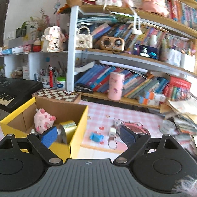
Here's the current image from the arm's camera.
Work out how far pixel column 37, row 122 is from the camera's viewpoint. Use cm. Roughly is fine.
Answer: 37 centimeters or so.
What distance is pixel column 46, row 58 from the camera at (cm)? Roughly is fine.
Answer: Close to 96 centimeters.
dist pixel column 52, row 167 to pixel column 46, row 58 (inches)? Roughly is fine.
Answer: 44 inches
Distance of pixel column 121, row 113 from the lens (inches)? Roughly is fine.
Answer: Estimated at 24 inches.
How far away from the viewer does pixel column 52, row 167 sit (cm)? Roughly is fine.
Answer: Roughly 5 centimeters from the viewpoint.
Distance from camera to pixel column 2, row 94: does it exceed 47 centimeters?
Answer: Yes.
